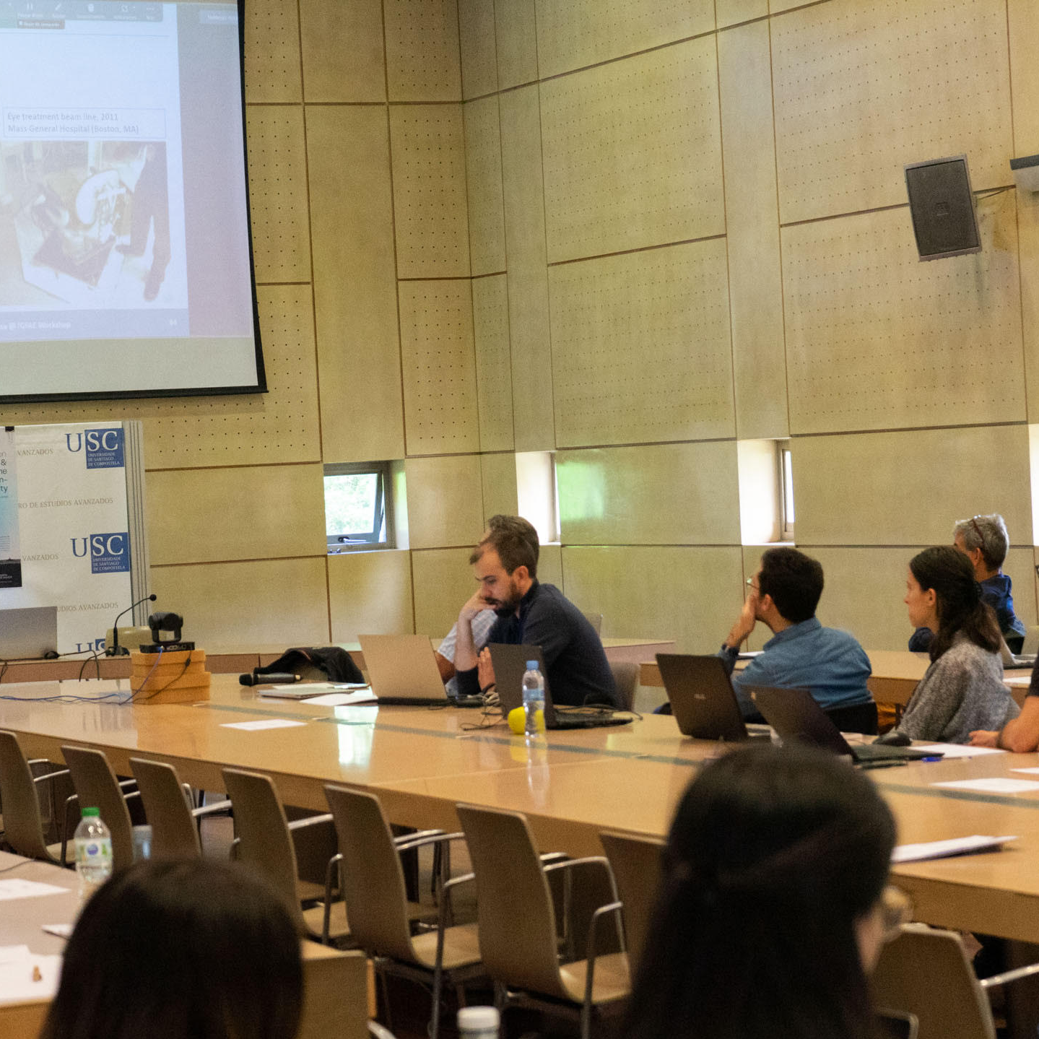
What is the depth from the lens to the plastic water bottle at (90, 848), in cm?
360.4
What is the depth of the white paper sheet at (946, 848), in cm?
345.3
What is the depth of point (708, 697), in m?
5.30
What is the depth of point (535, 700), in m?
5.71
